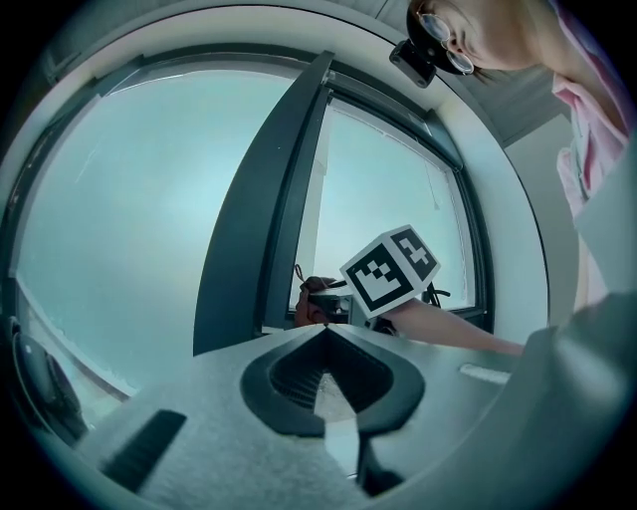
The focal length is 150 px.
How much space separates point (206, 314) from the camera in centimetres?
15.5

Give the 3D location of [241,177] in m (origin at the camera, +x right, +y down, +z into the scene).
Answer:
(-0.123, -0.115, 0.204)

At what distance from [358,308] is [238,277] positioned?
15.4 centimetres

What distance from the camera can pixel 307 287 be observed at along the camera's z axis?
25.9 cm

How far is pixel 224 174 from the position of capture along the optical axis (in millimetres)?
284

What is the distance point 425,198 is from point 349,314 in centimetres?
61.0

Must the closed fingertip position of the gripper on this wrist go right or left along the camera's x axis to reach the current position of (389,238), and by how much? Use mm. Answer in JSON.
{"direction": "right", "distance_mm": 56}

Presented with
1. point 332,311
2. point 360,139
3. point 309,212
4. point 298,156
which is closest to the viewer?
point 332,311

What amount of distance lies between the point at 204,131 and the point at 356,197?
18.69 inches

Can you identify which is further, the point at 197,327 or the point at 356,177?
the point at 356,177

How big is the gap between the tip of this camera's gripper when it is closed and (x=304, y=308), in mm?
133

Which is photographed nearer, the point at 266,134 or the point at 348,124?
the point at 266,134

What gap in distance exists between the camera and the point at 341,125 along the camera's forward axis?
1.556ft

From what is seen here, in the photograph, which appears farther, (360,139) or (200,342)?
(360,139)

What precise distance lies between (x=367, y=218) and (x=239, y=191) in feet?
1.071

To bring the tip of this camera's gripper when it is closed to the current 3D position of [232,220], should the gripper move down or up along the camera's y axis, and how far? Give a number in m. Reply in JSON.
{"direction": "up", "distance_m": 0.097}

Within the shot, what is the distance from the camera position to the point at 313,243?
341 mm

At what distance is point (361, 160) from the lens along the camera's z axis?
45.6 cm

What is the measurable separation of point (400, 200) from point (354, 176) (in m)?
0.185

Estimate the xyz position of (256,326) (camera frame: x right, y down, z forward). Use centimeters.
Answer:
(-8.7, 10.1, 18.3)

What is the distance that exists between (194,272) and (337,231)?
324 millimetres

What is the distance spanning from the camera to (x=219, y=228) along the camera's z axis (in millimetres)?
181

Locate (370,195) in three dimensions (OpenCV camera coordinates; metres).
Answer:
(0.152, -0.171, 0.430)

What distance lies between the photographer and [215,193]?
273 mm

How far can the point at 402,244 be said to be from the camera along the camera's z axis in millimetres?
134

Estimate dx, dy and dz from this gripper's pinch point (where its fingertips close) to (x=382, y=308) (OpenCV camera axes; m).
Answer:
(0.052, 0.002, 0.025)

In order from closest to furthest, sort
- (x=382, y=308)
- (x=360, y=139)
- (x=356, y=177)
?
1. (x=382, y=308)
2. (x=356, y=177)
3. (x=360, y=139)
